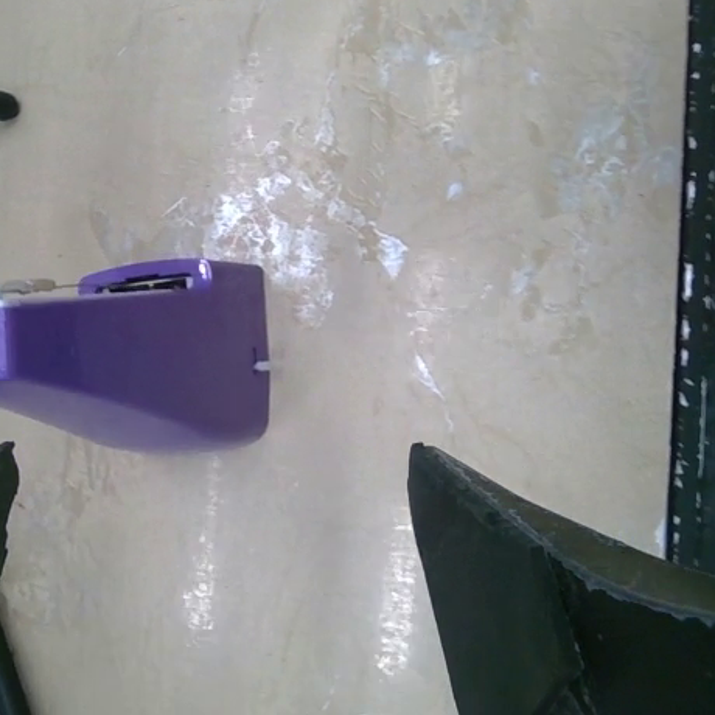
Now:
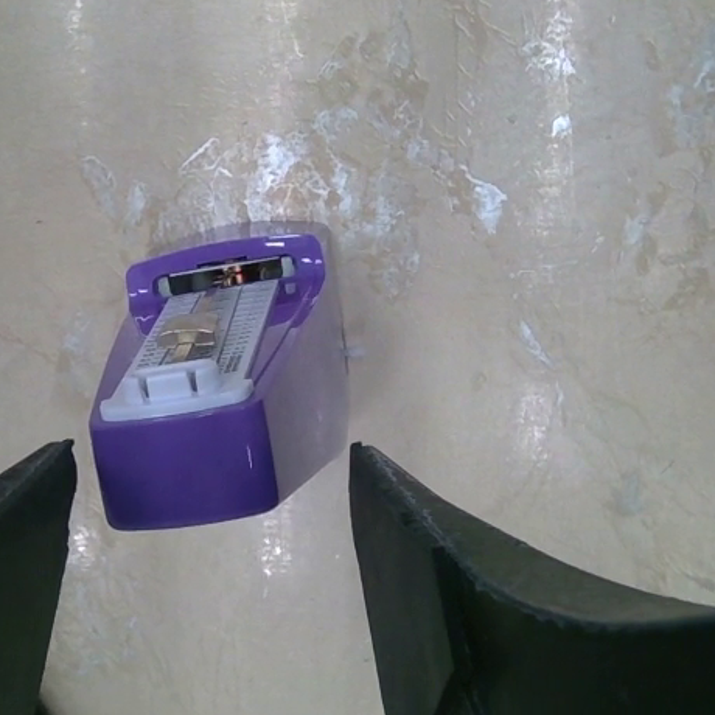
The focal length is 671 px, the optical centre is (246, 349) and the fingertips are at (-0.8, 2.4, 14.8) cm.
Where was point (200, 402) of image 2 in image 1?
out of view
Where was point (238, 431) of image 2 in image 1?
[0, 324]
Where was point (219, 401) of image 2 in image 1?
out of view
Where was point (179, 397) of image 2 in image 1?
out of view
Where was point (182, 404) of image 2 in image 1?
out of view
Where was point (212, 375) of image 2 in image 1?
out of view
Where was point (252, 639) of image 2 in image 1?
[176, 615]
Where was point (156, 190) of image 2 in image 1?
[140, 235]
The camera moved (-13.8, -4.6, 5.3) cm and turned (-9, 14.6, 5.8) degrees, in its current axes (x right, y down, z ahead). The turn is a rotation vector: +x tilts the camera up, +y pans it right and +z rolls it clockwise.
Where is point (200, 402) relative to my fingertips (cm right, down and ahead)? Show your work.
In image 1: out of view, so can't triangulate
Depth ≈ 13.8 cm
Right of the camera = (x - centre x) * depth / focal length = (200 - 246) * 13.8 / 671 = -0.9 cm
Down from the camera = (y - centre y) * depth / focal length = (402 - 349) * 13.8 / 671 = 1.1 cm
Offset = (right, down, depth) - fingertips = (-0.9, 1.1, 13.8) - (-0.8, 2.4, 14.8) = (-0.1, -1.3, -1.0) cm
Is that point where the fingertips would close? maybe
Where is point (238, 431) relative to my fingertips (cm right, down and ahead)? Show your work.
In image 1: (0, 324)
Lens distortion: small
Without the rotation = (0, 324) rotated by (9, -14.6, -5.8) degrees = (-233, 244)
Parallax in x = -233 - 238 = -471 px
Pixels from centre = -233 - 246 = -479 px
Depth = (focal length * move right - pixels from centre * move ahead) / parallax = (671 * (-13.8) - (-479) * 5.3) / (-471) = (-9259.8 - (-2538.7)) / (-471) = -6721.1 / (-471) = 14.3 cm
Right of the camera = (x - centre x) * depth / focal length = (238 - 246) * 14.3 / 671 = -0.2 cm
Down from the camera = (y - centre y) * depth / focal length = (431 - 349) * 14.3 / 671 = 1.7 cm
Offset = (right, down, depth) - fingertips = (-0.2, 1.7, 14.3) - (-0.8, 2.4, 14.8) = (0.6, -0.7, -0.5) cm
Is that point where the fingertips would close? yes
